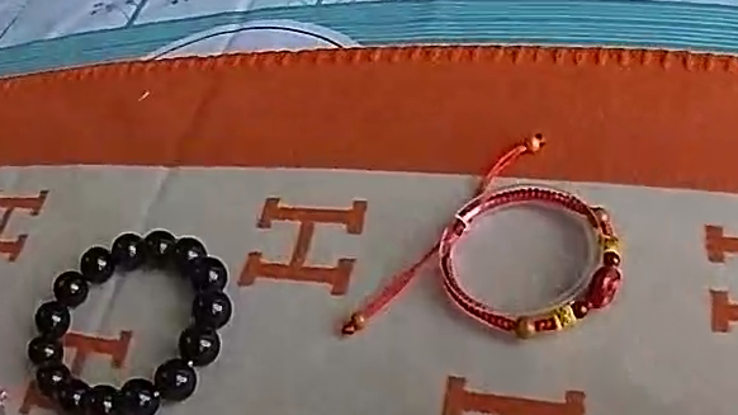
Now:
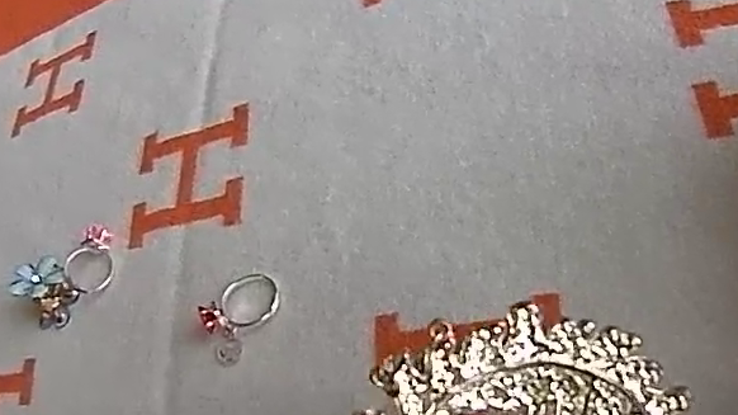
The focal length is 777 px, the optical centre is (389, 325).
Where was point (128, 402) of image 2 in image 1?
out of view
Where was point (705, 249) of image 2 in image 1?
out of view
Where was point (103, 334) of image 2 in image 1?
out of view
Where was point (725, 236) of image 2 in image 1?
out of view
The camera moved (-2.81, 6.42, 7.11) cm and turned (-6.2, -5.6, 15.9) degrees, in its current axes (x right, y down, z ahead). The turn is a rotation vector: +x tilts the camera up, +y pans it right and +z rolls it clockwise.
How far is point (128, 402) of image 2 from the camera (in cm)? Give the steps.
Match in image 1: out of view, so can't triangulate
Depth by eye ≈ 21.6 cm
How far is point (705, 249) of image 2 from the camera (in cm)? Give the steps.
Match in image 1: out of view, so can't triangulate
Depth by eye ≈ 15.7 cm
